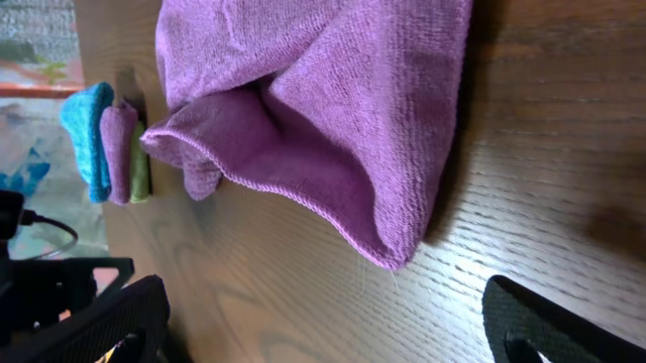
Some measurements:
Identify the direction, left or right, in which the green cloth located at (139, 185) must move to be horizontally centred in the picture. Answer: right
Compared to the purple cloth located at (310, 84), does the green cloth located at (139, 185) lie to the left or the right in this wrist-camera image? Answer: left
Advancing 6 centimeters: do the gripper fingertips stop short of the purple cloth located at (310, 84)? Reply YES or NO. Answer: YES
